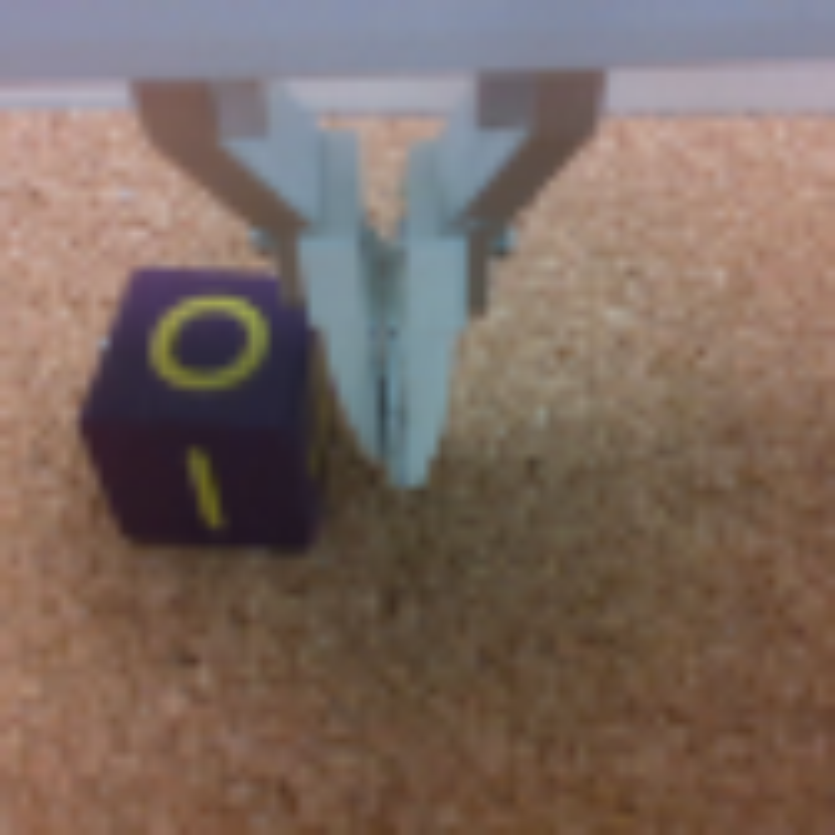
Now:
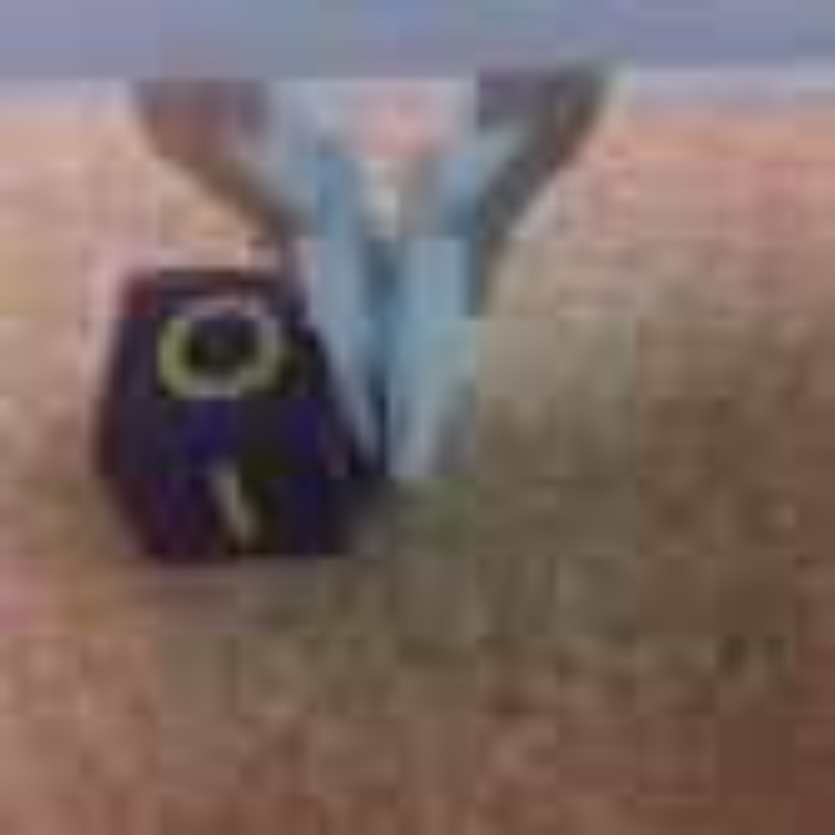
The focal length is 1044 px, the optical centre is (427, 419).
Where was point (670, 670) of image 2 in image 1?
[332, 614]
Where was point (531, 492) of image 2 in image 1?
hidden
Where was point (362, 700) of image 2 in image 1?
[45, 649]
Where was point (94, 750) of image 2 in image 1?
out of view
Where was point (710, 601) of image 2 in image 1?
[379, 553]
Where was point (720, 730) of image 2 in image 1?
[366, 663]
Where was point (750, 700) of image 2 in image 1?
[397, 637]
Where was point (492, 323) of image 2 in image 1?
hidden
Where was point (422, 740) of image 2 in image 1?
[95, 682]
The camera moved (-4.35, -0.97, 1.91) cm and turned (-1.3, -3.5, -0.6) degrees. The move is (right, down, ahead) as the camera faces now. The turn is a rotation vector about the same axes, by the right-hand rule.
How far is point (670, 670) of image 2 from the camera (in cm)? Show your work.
Match in image 1: (332, 614)
Lens distortion: small
Without the rotation = (332, 614) rotated by (1.3, 3.5, 0.6) degrees = (394, 588)
Parallax in x = 394 - 670 = -276 px
Pixels from centre = 394 - 427 = -33 px
Depth = (focal length · move right - pixels from centre · move ahead) / parallax = (1044 · (-4.35) - (-33) · 1.91) / (-276) = (-4541.4 - (-63.03)) / (-276) = -4478.37 / (-276) = 16.2 cm
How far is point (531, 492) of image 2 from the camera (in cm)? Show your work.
Match in image 1: hidden, so can't triangulate
Depth by eye ≈ 18.6 cm
